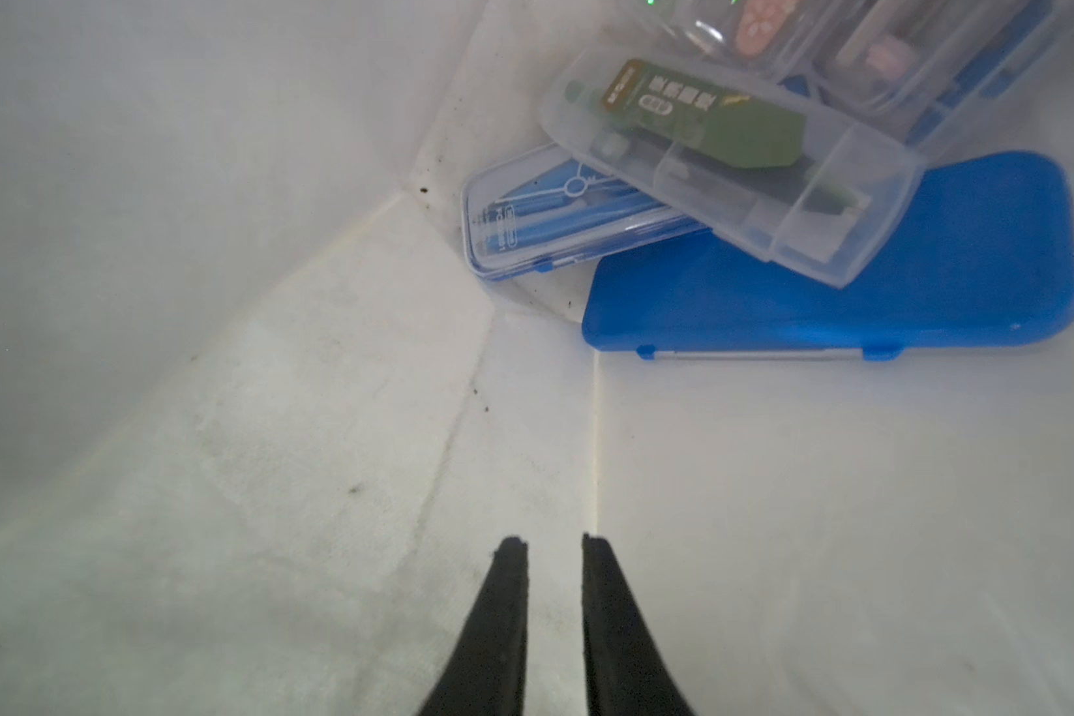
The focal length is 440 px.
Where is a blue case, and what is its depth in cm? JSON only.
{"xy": [971, 280], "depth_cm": 11.9}
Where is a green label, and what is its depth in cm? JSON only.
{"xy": [749, 133], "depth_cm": 14.1}
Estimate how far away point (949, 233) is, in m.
0.124
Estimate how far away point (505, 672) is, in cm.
6.2
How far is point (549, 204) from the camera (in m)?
0.191
